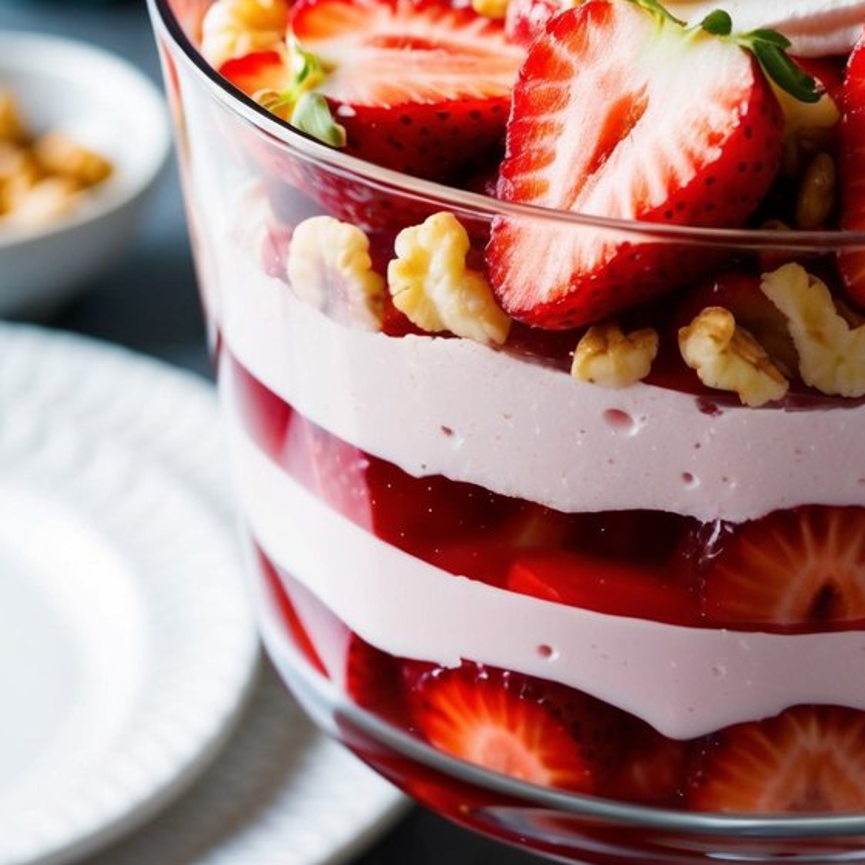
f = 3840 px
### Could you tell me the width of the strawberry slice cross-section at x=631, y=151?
~4.2 centimeters

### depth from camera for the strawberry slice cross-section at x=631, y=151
~44.9 centimeters

